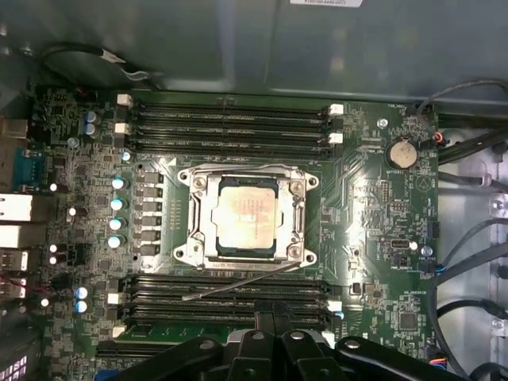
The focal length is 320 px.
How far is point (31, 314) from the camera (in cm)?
22.3
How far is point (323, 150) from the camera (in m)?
0.229
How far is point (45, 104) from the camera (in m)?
0.232
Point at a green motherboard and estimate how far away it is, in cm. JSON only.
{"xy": [367, 156], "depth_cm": 23.8}
